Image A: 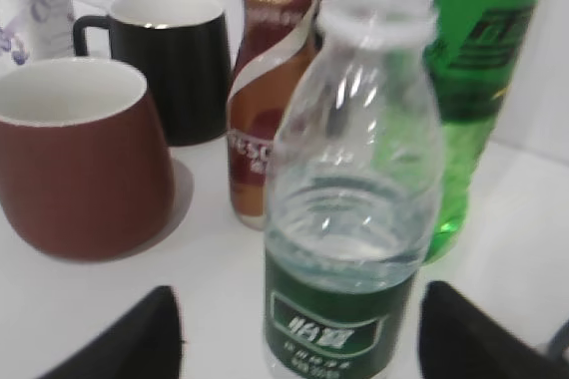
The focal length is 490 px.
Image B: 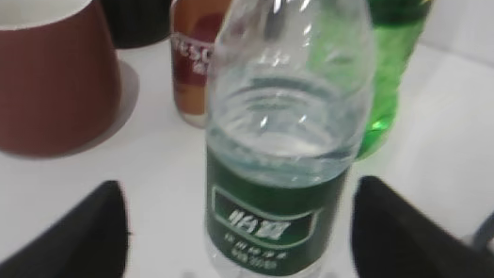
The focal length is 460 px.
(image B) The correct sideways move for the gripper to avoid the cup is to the right.
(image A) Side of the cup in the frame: left.
